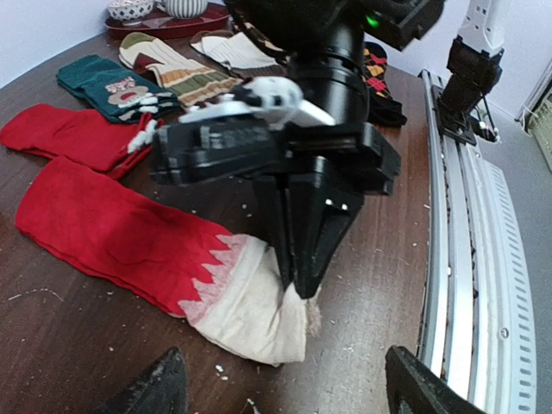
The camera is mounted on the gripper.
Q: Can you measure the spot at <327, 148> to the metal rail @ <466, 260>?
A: Around 191 millimeters.
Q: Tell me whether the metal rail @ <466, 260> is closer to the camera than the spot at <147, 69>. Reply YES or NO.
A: YES.
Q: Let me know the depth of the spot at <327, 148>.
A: Around 152 millimeters.
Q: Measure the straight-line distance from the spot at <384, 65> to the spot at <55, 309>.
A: Around 616 millimeters.
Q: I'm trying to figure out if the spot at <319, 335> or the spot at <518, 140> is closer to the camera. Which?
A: The spot at <319, 335>.
